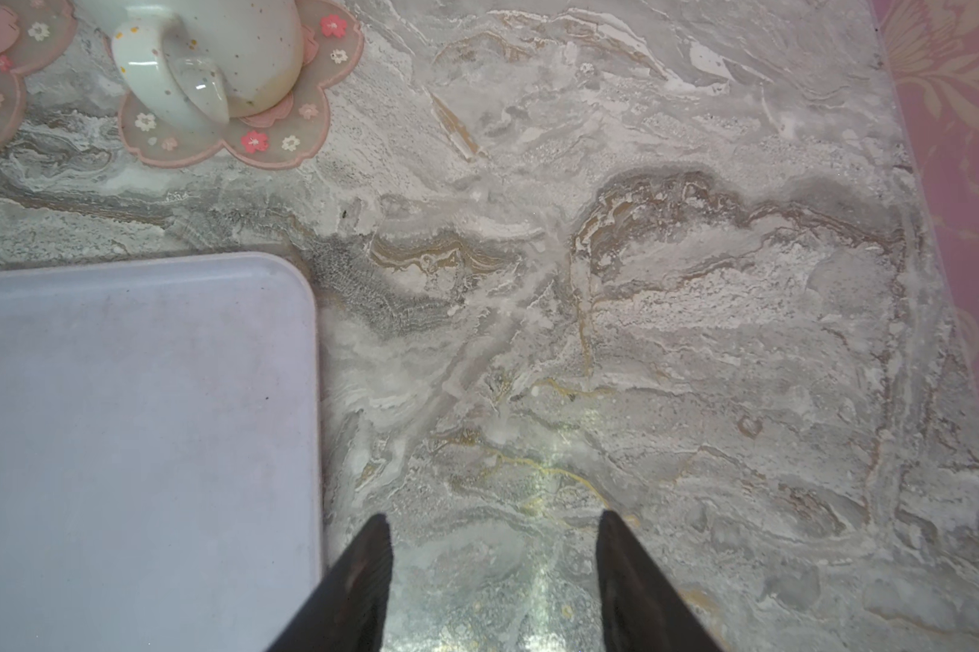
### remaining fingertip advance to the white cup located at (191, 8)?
Estimated 5.8 inches.

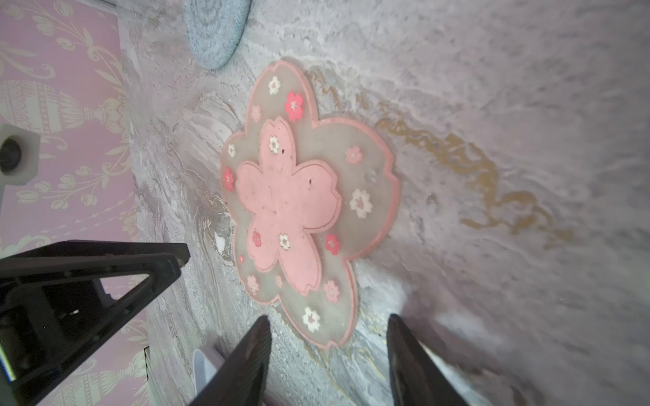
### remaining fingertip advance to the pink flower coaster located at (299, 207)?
Estimated 2.2 inches.

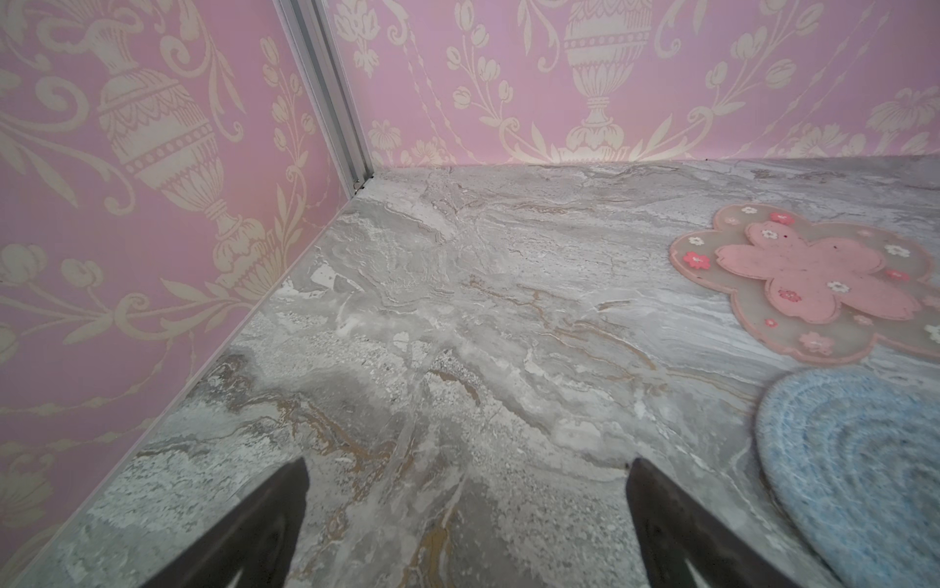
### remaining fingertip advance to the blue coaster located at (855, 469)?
Estimated 1.2 inches.

